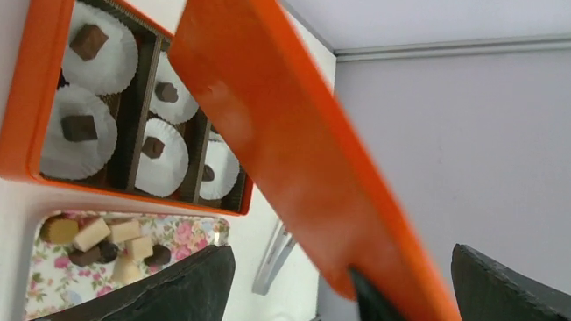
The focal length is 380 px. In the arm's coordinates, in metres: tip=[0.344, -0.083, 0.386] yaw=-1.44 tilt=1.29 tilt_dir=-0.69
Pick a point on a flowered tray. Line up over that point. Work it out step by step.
Flowered tray: pixel (66, 284)
Spot straight below the gripper: left of the picture
Offset right in the picture ≈ 0.114 m
Offset up in the picture ≈ -0.118 m
Picture right, in the arm's axes = (cos(yaw), sin(yaw)) = (cos(-1.44), sin(-1.44)) = (0.130, -0.991)
Picture up, in the arm's axes = (-sin(yaw), cos(yaw)) = (0.991, 0.130)
Move = offset right × picture right + offset up × picture up = 0.114 × (0.130, -0.991) + (-0.118) × (0.991, 0.130) = (-0.102, -0.128) m
New position = tip + move = (0.344, -0.083) + (-0.102, -0.128) = (0.242, -0.211) m
Distance to move = √((-0.102)² + (-0.128)²) = 0.164 m
Lined up before moving (within 0.02 m)? 0.164 ≥ 0.02, so no
